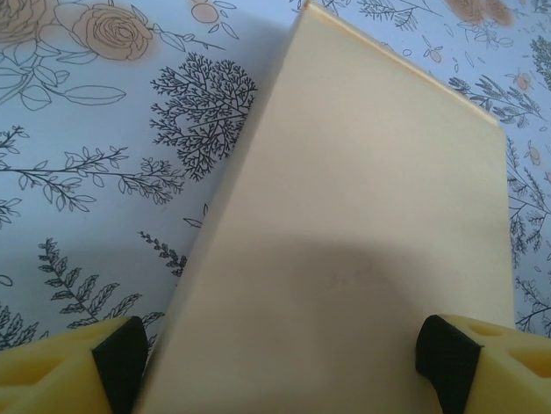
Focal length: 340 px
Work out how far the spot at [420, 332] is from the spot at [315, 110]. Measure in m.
Approximately 0.075m.
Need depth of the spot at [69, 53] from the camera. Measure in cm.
12.9cm or so.
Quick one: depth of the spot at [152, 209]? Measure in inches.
Around 4.9in.
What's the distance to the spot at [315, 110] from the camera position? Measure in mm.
Close to 112mm.
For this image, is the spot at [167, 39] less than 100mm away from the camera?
nope
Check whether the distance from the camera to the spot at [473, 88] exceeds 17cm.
yep
